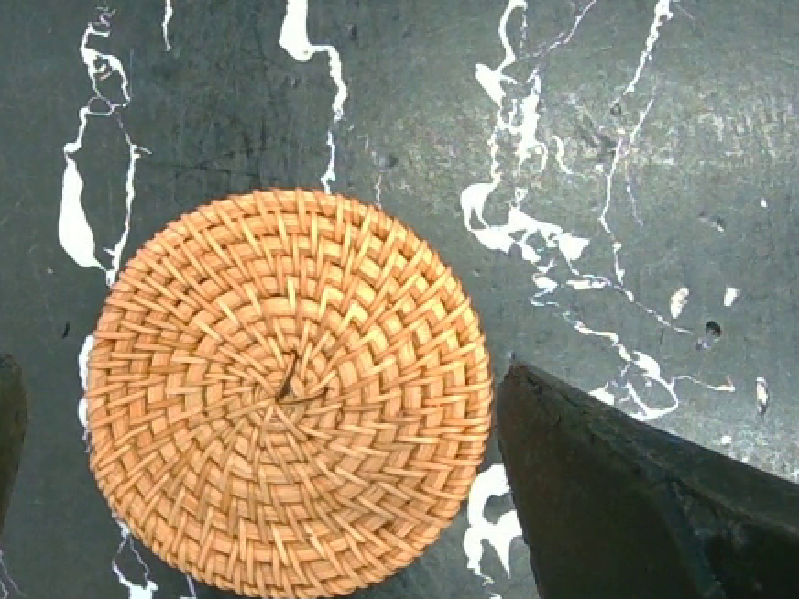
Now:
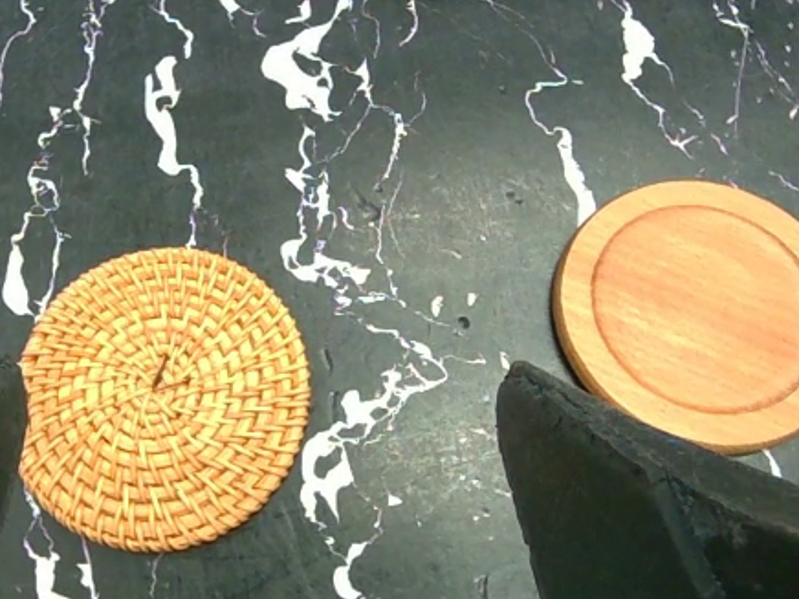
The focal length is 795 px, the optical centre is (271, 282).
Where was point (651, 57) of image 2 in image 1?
out of view
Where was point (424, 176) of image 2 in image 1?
[689, 94]
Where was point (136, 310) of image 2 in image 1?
[251, 283]
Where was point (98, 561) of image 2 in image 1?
[205, 597]
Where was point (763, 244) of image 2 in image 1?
out of view
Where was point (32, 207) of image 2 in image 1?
[90, 100]
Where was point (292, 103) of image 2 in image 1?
out of view
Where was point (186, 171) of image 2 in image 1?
[322, 55]
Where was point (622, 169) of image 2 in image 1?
out of view
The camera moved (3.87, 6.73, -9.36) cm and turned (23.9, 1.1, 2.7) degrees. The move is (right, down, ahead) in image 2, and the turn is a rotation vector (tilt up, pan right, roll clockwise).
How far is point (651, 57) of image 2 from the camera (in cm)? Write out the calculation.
Same point in image 1: out of view, so can't triangulate
Depth by eye ≈ 29.0 cm
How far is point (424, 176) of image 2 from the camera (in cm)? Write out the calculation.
Same point in image 1: (689, 94)
Lens distortion: small
Without the rotation = (689, 94) rotated by (-23.9, -1.1, -2.7) degrees = (662, 412)
Shift in x = 662 - 424 = 238 px
Pixels from centre = 662 - 271 = 391 px
Depth = (focal length · move right - pixels from centre · move ahead) / shift = (795 · 3.87 - 391 · (-9.36)) / 238 = (3076.65 - (-3659.76)) / 238 = 6736.41 / 238 = 28.3 cm
